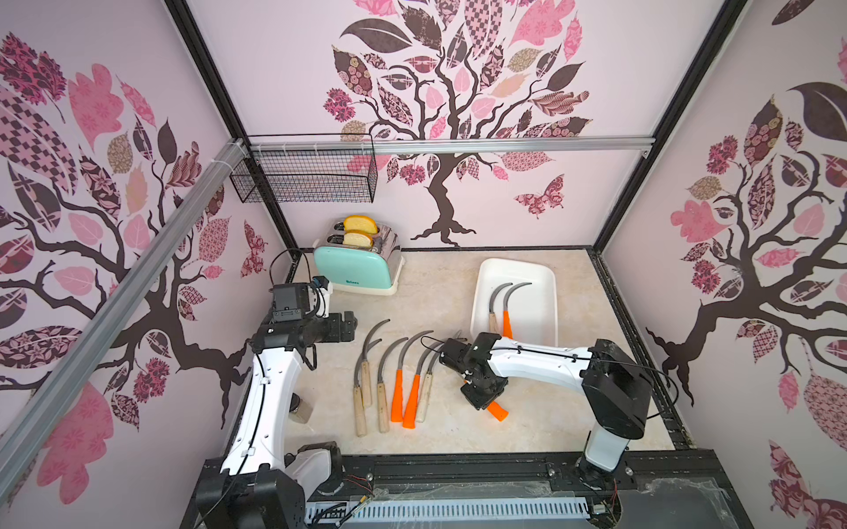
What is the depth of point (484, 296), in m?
1.100
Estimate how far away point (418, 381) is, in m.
0.902
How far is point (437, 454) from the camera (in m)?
0.788
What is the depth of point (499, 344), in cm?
61.2
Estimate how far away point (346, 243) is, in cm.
101.2
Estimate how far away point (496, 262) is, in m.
1.103
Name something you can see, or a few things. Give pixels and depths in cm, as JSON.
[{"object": "pale bread slice", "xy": [353, 240], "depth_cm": 99.9}, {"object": "wooden handle sickle", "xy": [359, 408], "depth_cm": 84.5}, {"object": "mint green toaster", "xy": [375, 270], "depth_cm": 101.1}, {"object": "yellow bread slice", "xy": [372, 228], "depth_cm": 103.5}]
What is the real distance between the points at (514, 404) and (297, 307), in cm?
62.0
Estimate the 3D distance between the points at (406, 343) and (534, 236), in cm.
65.7
